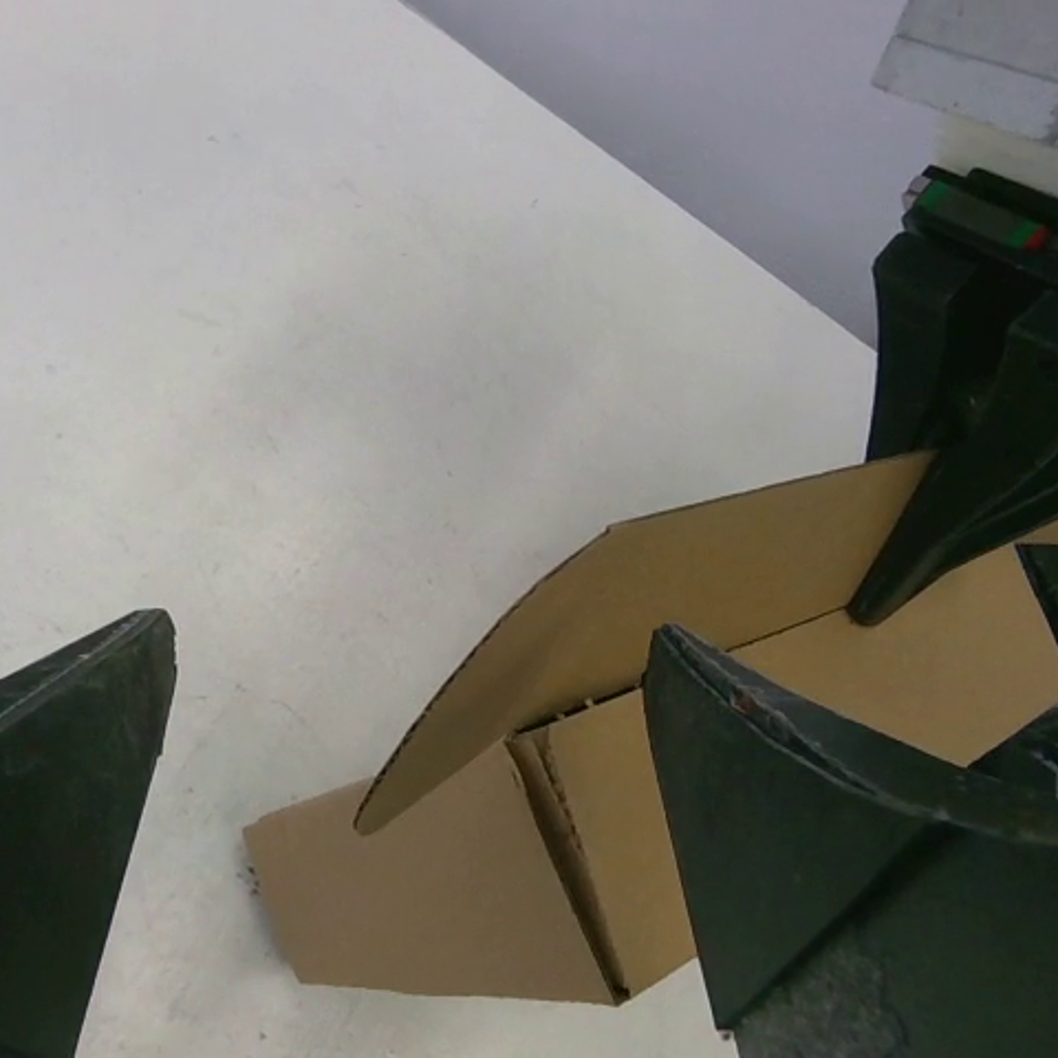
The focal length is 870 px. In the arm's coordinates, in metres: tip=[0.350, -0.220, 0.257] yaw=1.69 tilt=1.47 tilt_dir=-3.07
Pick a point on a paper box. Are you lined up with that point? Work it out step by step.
Paper box: pixel (499, 865)
Spot straight below the gripper: (194, 888)
Offset right in the image: about 0.044 m
Offset up in the image: about -0.023 m, after correcting for the viewing angle (in raw pixels, the point is above the landing spot)
Image right, in the arm's axes = (cos(yaw), sin(yaw)) = (cos(1.69), sin(1.69)) = (-0.119, 0.993)
Image up, in the arm's axes = (-sin(yaw), cos(yaw)) = (-0.993, -0.119)
Move = offset right * image right + offset up * image up = 0.044 * (-0.119, 0.993) + (-0.023) * (-0.993, -0.119) = (0.018, 0.046) m
Goal = tip + move = (0.350, -0.220) + (0.018, 0.046) = (0.368, -0.174) m
Length of the move = sqrt(0.018^2 + 0.046^2) = 0.049 m
Lined up (within 0.02 m)? 0.049 >= 0.02, so no
